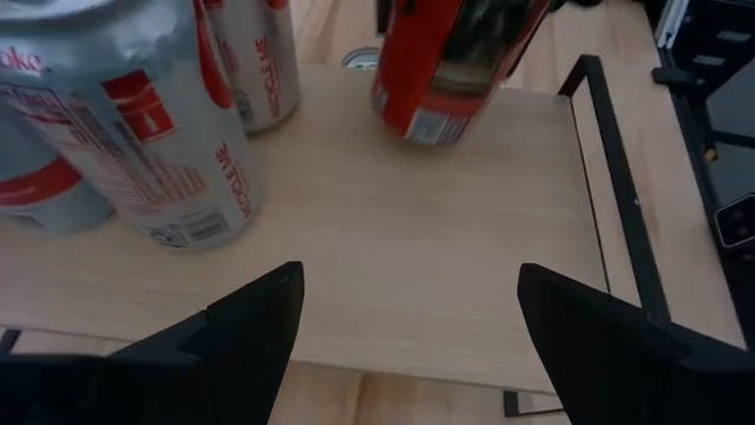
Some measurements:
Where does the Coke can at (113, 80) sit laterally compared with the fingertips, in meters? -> left by 0.082
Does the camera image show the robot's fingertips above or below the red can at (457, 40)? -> below
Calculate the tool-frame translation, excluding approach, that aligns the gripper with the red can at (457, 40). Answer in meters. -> right by 0.023; up by 0.070
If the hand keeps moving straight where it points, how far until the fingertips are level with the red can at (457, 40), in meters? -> 0.084
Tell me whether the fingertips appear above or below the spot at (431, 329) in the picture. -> above
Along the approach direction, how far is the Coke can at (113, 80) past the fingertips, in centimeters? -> 1.1
